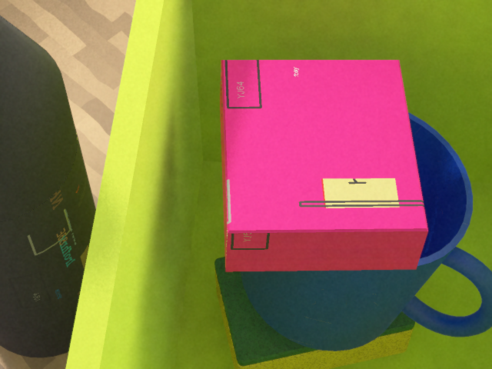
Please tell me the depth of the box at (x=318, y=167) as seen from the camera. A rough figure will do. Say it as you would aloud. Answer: Forty-three centimetres
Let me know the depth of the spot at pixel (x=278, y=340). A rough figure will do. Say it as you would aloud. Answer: Fifty-four centimetres
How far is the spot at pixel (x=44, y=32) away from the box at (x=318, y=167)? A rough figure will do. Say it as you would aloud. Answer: Thirty-two centimetres
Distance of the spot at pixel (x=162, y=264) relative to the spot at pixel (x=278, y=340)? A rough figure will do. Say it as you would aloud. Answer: Nine centimetres
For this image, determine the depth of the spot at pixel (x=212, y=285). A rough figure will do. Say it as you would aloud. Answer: Sixty centimetres
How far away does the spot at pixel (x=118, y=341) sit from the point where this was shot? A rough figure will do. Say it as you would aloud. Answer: Thirty-eight centimetres
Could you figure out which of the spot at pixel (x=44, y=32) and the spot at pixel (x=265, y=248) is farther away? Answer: The spot at pixel (x=44, y=32)
